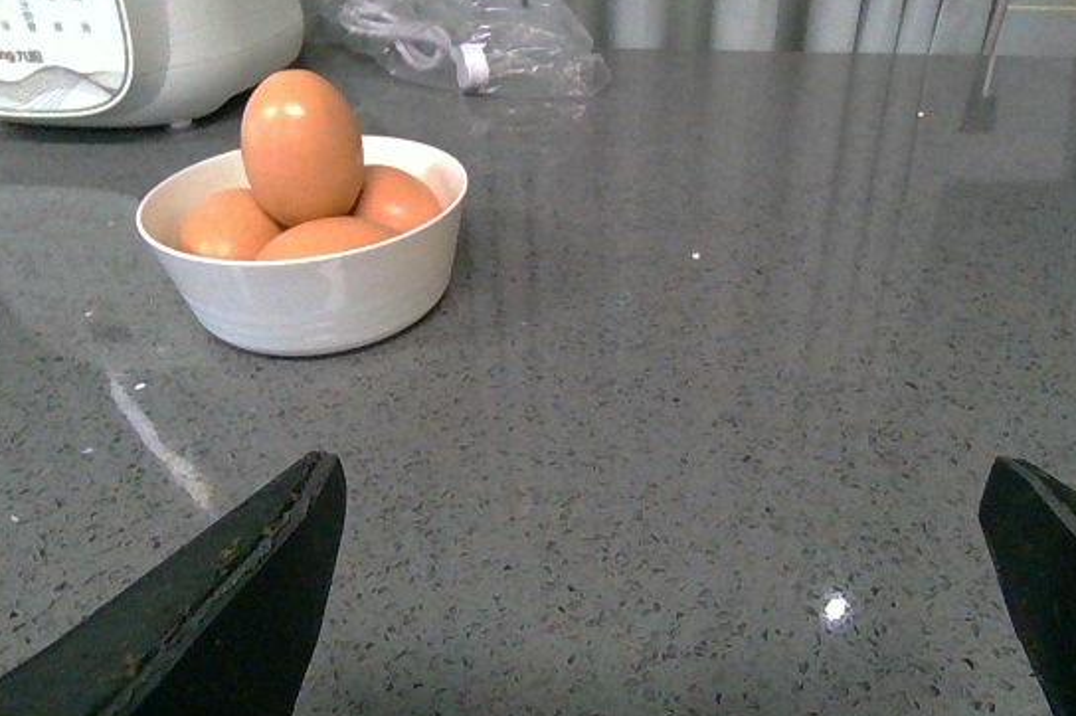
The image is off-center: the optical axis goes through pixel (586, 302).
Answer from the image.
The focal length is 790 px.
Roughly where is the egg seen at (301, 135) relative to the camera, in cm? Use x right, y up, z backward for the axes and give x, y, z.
(-10.1, 5.9, -27.7)

